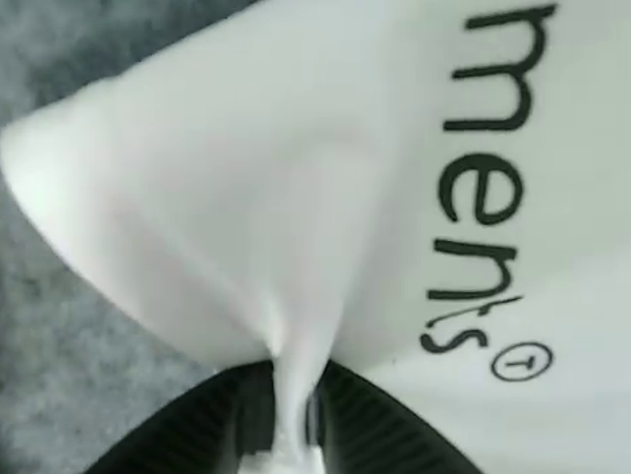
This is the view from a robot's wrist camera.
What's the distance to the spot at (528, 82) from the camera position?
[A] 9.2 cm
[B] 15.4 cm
[A] 9.2 cm

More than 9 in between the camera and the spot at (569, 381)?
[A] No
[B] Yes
[A] No

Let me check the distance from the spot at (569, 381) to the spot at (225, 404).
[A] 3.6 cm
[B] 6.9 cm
[B] 6.9 cm

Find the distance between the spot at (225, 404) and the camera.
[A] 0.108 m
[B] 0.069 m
[A] 0.108 m

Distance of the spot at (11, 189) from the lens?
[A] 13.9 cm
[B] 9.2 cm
[B] 9.2 cm

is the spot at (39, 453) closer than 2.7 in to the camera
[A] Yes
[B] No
[B] No

